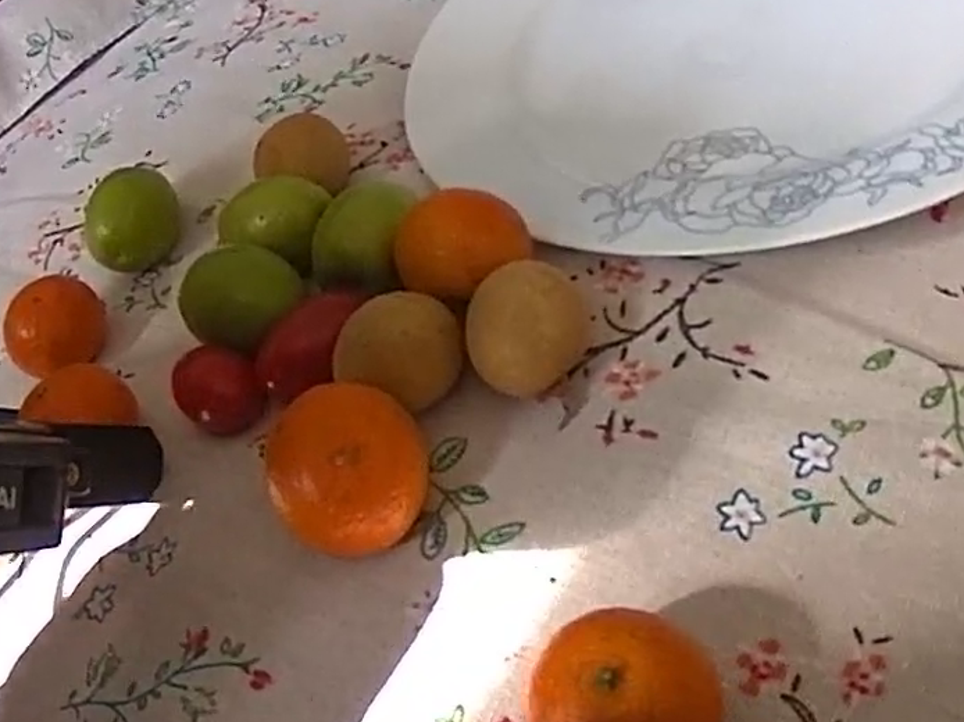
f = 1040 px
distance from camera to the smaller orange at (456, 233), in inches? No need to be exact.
about 9 in
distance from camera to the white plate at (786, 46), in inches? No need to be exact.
about 11 in
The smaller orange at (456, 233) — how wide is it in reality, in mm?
about 30 mm
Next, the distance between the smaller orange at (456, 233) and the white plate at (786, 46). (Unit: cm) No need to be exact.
about 12 cm
